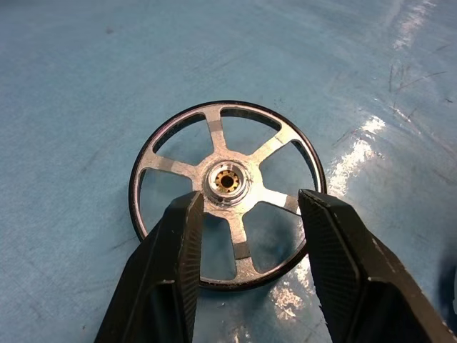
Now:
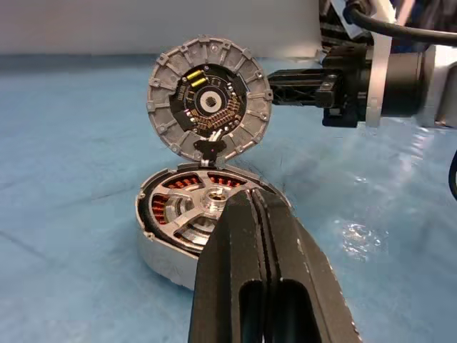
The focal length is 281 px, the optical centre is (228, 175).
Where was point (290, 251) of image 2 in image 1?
on the gripper
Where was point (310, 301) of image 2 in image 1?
on the gripper
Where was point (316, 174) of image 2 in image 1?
out of view
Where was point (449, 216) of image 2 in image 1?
out of view
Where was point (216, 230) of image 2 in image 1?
on the gripper
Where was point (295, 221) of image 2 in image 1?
on the gripper
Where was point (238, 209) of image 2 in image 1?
on the gripper
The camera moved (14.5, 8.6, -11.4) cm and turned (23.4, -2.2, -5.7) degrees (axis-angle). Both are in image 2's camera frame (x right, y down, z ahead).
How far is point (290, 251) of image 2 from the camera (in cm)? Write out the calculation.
Match in image 1: it moves with the camera, so can't triangulate
Depth by eye ≈ 6.7 cm
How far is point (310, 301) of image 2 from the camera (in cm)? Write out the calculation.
Match in image 1: it moves with the camera, so can't triangulate
Depth by eye ≈ 5.7 cm
